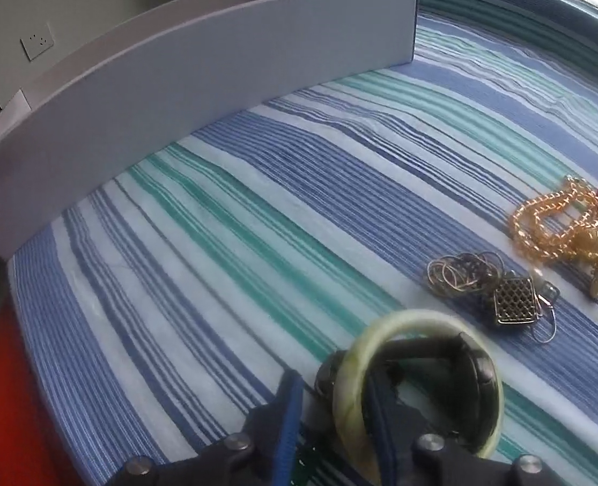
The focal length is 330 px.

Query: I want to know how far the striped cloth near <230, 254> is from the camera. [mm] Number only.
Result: 187
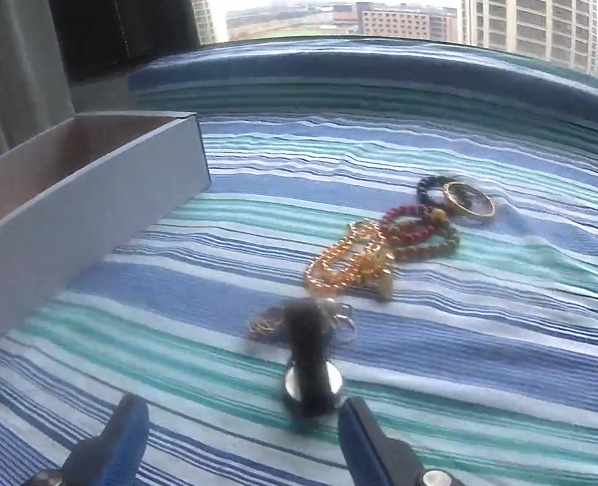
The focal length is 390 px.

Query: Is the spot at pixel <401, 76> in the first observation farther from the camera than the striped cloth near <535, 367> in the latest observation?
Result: Yes.
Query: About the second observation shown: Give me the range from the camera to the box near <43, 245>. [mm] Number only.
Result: 307
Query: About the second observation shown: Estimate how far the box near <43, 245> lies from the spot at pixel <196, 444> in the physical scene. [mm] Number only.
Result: 234
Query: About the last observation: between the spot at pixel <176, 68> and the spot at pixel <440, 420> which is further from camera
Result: spot at pixel <176, 68>
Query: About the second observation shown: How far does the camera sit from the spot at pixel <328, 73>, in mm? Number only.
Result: 696
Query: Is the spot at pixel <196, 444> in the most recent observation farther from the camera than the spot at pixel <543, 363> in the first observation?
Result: Yes.
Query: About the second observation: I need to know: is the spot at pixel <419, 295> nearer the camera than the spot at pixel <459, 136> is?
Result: Yes.
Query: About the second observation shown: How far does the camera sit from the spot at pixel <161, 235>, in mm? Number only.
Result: 408
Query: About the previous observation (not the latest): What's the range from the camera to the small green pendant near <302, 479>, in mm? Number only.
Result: 112
